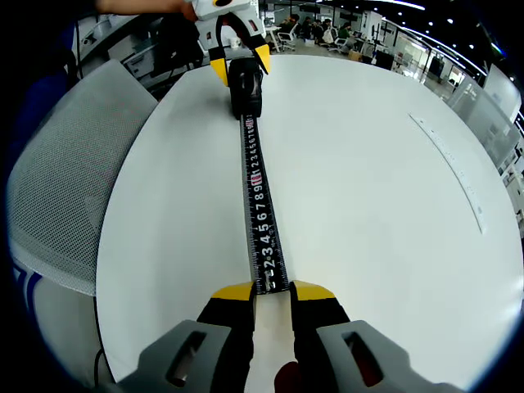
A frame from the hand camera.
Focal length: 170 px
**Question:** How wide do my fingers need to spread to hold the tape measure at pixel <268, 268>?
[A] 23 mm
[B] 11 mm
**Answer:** A

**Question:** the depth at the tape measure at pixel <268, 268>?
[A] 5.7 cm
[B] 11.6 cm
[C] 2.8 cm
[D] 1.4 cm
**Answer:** B

